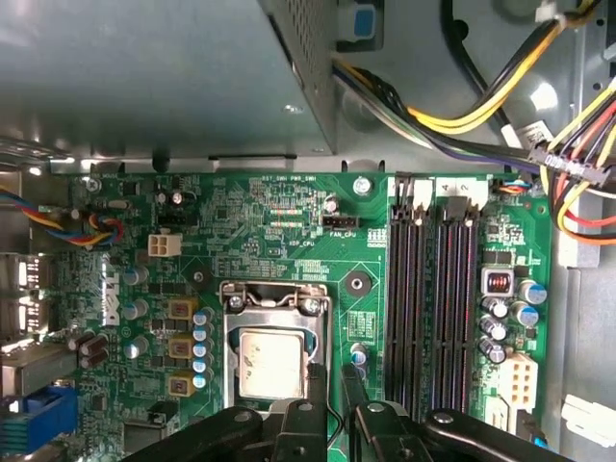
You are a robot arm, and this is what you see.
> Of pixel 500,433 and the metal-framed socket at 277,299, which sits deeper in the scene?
metal-framed socket at 277,299
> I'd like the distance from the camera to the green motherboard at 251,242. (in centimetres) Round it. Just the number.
18
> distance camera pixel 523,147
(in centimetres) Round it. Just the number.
16
